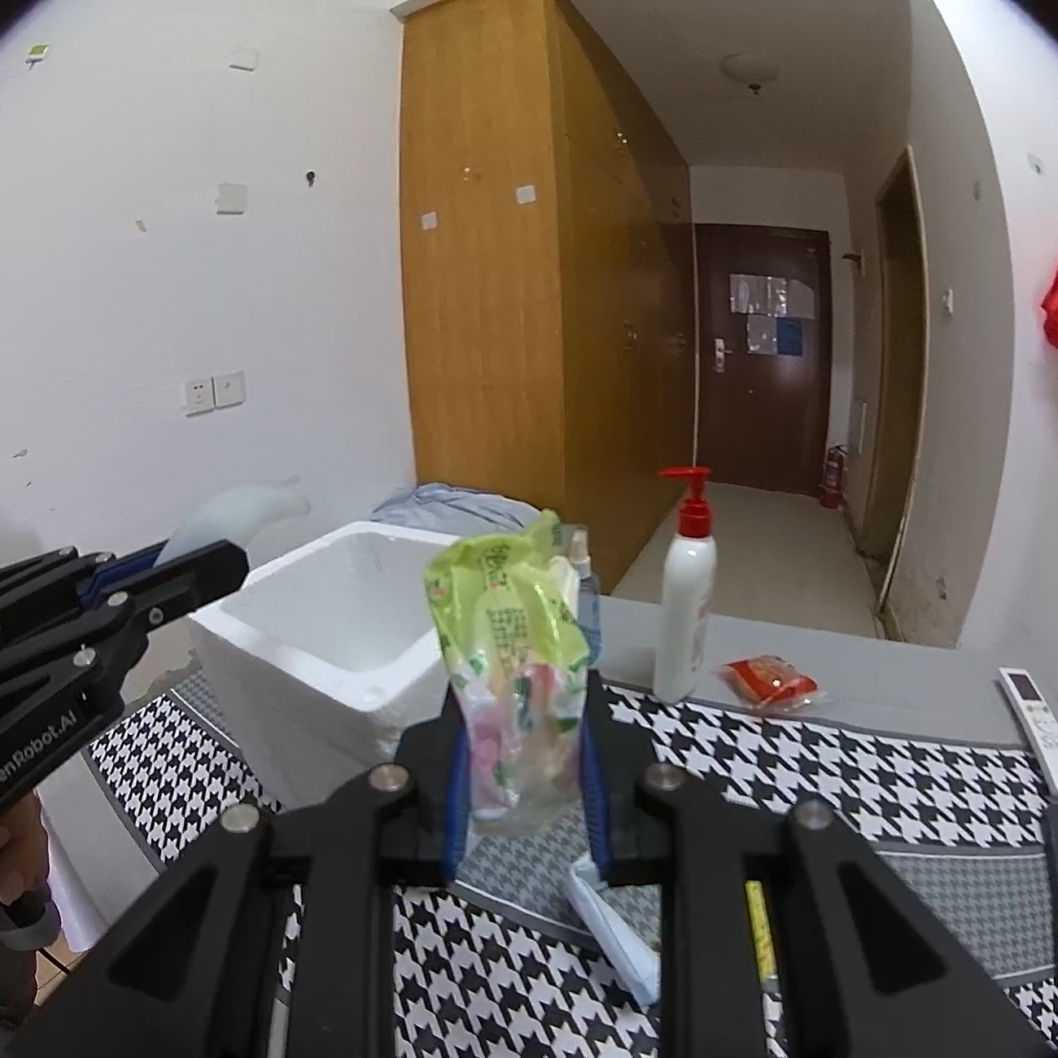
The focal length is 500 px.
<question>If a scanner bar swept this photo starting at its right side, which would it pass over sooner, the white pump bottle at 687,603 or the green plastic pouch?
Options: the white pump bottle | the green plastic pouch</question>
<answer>the white pump bottle</answer>
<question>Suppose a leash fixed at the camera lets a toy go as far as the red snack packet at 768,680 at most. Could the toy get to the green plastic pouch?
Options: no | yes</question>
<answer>yes</answer>
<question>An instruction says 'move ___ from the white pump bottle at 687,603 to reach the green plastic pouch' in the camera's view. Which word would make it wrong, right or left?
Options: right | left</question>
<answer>right</answer>
